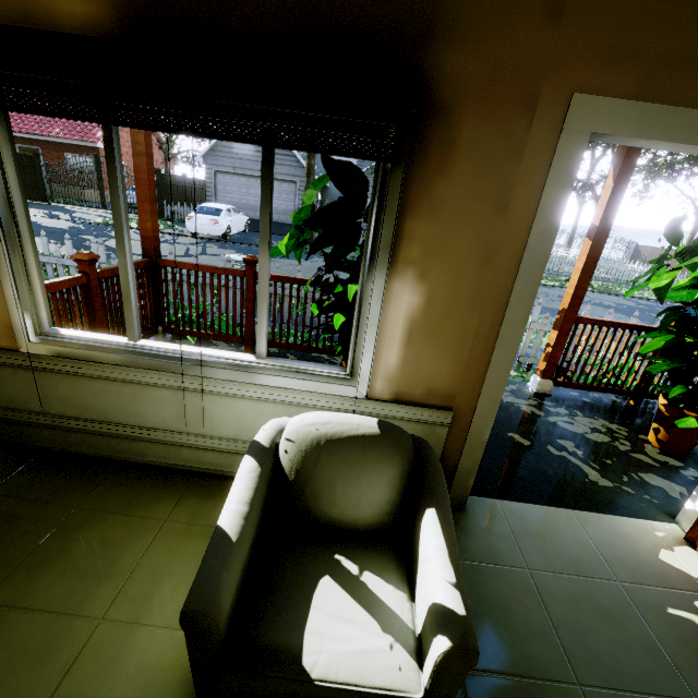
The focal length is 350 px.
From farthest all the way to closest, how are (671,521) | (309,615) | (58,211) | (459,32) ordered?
1. (58,211)
2. (671,521)
3. (459,32)
4. (309,615)

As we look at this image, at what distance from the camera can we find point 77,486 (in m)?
2.04

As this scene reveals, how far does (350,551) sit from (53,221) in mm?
19869

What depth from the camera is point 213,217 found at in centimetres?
1568

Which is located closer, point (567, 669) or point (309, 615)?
point (309, 615)

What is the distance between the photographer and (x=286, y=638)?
106 centimetres

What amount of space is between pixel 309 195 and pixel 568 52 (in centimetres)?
198

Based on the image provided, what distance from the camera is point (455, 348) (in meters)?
1.87

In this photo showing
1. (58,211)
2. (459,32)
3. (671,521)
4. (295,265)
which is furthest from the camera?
(58,211)

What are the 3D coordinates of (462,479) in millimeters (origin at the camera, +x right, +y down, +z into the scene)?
(711, 813, 2176)

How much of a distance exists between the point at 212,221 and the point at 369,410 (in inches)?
635

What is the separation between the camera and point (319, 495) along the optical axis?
138cm

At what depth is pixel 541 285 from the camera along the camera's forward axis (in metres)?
16.2

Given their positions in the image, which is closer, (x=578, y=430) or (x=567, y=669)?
(x=567, y=669)

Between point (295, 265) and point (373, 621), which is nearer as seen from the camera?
point (373, 621)

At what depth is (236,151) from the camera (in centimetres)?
2027

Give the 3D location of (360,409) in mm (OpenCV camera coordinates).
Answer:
(66, 349, 2012)

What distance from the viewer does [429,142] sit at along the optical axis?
1.51 metres

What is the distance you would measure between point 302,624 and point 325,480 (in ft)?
1.47

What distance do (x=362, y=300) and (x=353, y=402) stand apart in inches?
23.3

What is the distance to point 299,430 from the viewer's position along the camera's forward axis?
1.43 meters

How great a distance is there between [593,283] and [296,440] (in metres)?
21.3

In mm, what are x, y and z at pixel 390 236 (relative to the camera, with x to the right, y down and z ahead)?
(199, -536, 1656)
